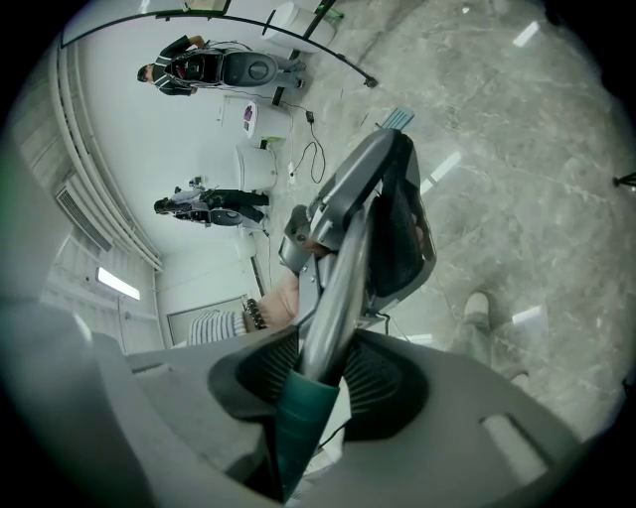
What is the distance between the camera and pixel (204, 278)? In mm, please. Roughly is fine. Leave out the unit.
3140

Find the distance between pixel (241, 250) and pixel (313, 142). In mm, please. Roughly is fine. Leave out the unit.
2939

Verify: pixel (394, 274) has smaller depth from the camera than pixel (448, 292). (Y/N)
Y.

Tell me if pixel (270, 203) is nearer to the camera than 3000 millimeters. (Y/N)
Y.

Tell me how far into the scene pixel (241, 250) sits, measured from the camera. In mm, please. Roughly is fine. Leave out the unit.
3284

Where along the depth axis is pixel (313, 142), counting from the camera? In mm, please. Roughly is fine. Leave out the unit.
1084

What's the depth of pixel (444, 258) in this frame? In mm, please. Roughly is fine. Leave out the unit.
530

Please give distance of pixel (394, 274) from pixel (204, 278). In mm, please. Roughly is fine. Leave out the unit.
4215

